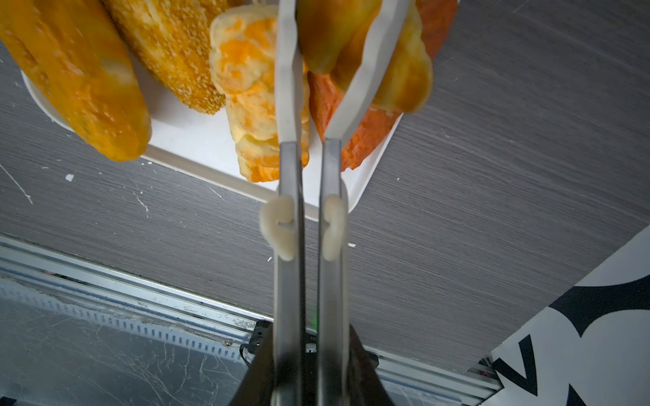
What distance is the surface at 405,304 from the camera at? 30.4 cm.
What is the direct line distance between the surface at 124,344 and the surface at 489,143? 57.6 cm.
I want to know how far the surface at 496,153 is from the camera. 20.7 cm.
Does the camera see the surface at 236,287 from a shorter distance than the surface at 124,344? Write 1 for yes and 0 for no. 1
Please tell me whether the surface at 161,200 or the surface at 489,143 is farther from the camera. The surface at 161,200.
How far is the surface at 186,174 from me, looking through this camera? 22.1 cm.
